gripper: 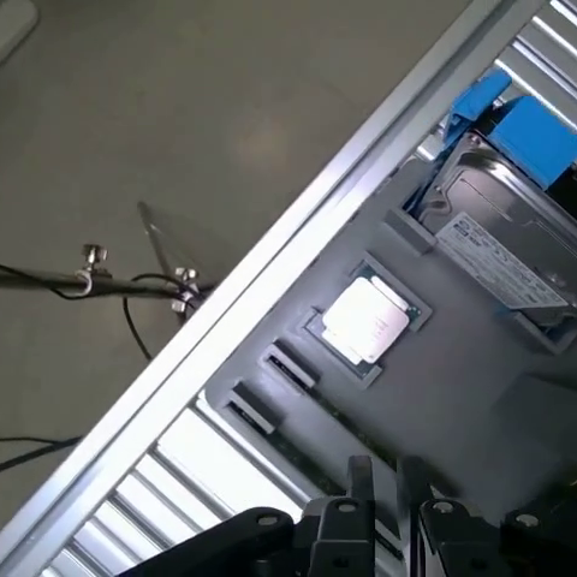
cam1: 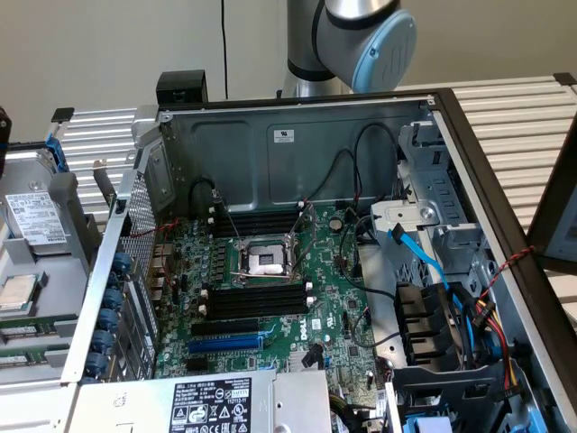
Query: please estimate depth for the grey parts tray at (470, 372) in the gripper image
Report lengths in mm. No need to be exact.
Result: 296
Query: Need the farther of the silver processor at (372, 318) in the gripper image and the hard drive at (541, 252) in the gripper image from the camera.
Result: silver processor
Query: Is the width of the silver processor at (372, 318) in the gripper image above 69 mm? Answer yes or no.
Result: No
